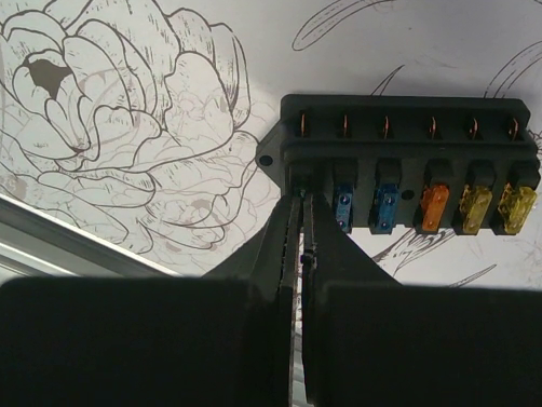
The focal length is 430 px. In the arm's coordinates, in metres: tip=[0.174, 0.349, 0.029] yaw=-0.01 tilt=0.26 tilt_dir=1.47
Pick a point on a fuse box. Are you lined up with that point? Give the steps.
Fuse box: at (410, 149)
Where the gripper would land: (290, 155)
Error right in the image ≈ 0.043 m
Error up in the image ≈ 0.015 m
Image right, in the arm's axes = (cos(yaw), sin(yaw)) = (cos(-0.01), sin(-0.01)) = (1.000, -0.010)
Image up, in the arm's axes = (-sin(yaw), cos(yaw)) = (0.010, 1.000)
Move = error right · image right + error up · image up = 0.043 · (1.000, -0.010) + 0.015 · (0.010, 1.000) = (0.043, 0.015) m
Target = tip + move = (0.174, 0.349) + (0.043, 0.015) = (0.217, 0.364) m
Length of the move = √(0.043² + 0.015²) = 0.046 m
Lined up (within 0.02 m)? 0.046 ≥ 0.02, so no
